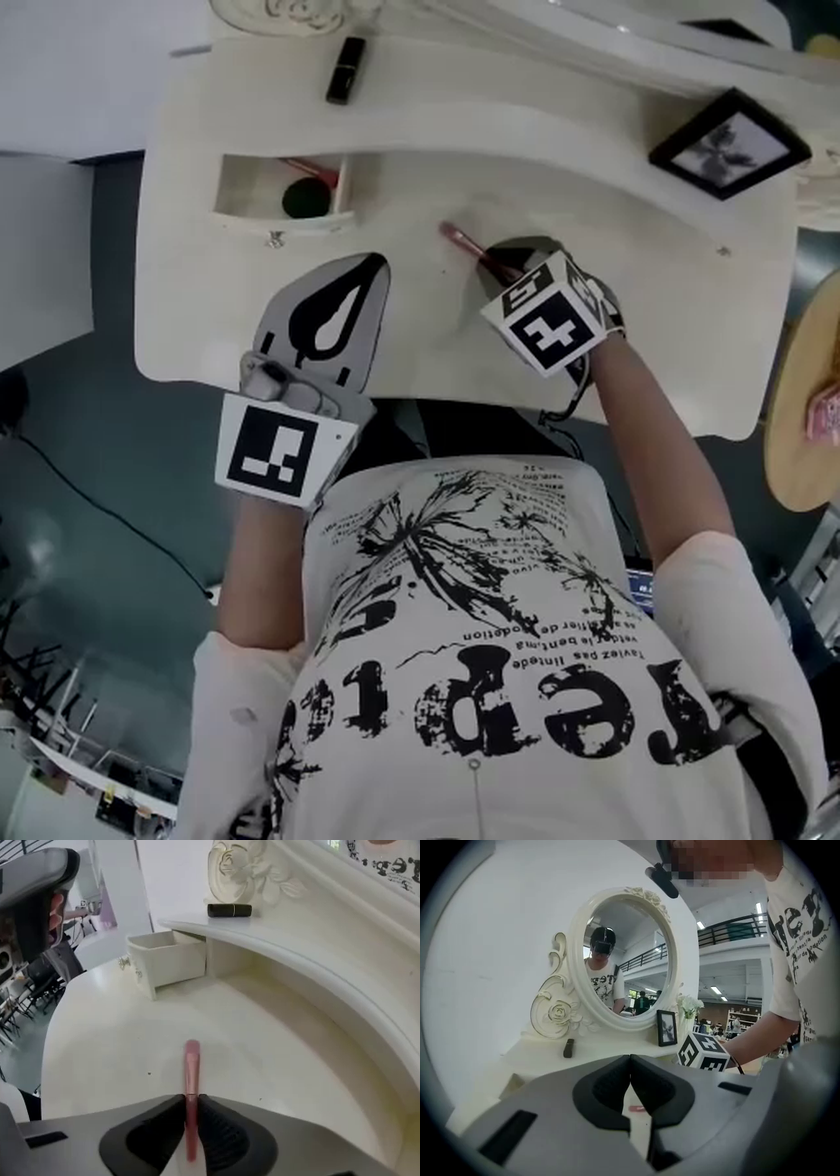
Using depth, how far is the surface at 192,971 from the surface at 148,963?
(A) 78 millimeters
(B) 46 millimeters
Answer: A
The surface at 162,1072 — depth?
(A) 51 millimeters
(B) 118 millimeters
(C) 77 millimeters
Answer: B
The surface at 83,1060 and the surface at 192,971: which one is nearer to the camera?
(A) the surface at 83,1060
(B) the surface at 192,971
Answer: A
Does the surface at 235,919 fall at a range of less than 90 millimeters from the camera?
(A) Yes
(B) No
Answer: B
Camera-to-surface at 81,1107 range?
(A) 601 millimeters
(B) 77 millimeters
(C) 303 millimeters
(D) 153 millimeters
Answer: B
